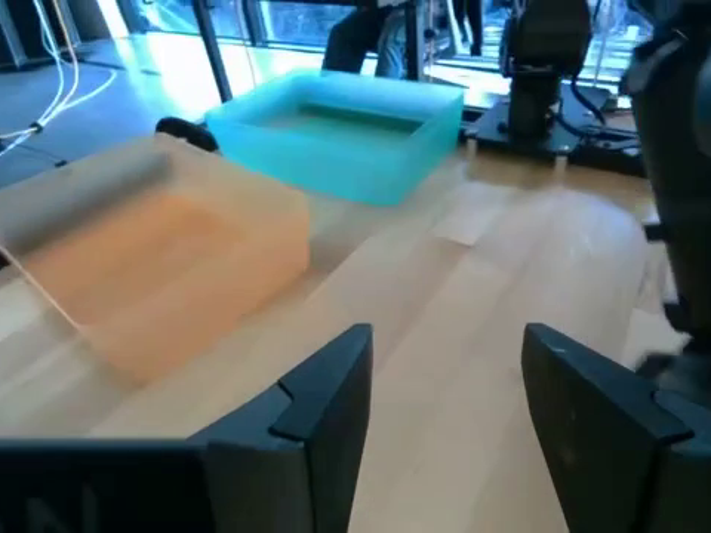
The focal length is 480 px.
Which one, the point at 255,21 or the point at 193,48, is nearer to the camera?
the point at 255,21

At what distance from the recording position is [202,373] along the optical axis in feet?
1.166

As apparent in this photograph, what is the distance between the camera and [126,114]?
3.375m

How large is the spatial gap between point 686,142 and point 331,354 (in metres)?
0.178

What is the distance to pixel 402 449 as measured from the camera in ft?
0.943

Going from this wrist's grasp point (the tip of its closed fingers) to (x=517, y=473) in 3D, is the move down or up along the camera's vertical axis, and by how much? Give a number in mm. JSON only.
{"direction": "down", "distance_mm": 99}

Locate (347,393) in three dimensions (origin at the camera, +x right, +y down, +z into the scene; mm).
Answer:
(-1, 21, 79)

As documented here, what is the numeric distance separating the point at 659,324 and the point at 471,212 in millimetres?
206

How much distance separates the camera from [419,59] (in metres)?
2.232

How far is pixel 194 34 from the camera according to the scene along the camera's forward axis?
4493 mm

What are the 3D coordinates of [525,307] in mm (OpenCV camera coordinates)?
(135, 32, 368)

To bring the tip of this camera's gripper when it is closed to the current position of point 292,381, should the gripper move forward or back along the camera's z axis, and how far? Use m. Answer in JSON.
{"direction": "back", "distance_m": 0.030}

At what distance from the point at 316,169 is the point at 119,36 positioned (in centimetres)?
545.6

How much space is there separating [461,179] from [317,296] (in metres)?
0.234

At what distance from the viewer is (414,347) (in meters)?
0.350

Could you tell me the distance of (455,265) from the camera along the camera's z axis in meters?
0.417

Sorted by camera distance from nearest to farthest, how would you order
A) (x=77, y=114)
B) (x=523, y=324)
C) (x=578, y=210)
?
1. (x=523, y=324)
2. (x=578, y=210)
3. (x=77, y=114)

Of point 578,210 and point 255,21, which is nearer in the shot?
point 578,210

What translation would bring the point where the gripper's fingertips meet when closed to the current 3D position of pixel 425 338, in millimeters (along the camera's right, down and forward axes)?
(32, 33, 248)

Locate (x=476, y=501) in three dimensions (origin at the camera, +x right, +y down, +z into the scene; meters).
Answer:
(0.067, 0.130, 0.257)

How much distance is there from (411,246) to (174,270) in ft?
0.714

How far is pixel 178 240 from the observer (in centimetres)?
49.3

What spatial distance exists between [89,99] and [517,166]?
3.908 metres

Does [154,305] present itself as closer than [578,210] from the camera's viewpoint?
Yes

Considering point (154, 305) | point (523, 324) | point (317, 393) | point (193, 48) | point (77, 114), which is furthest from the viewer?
point (193, 48)

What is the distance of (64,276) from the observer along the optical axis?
0.464m

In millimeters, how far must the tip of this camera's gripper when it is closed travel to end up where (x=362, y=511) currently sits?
193
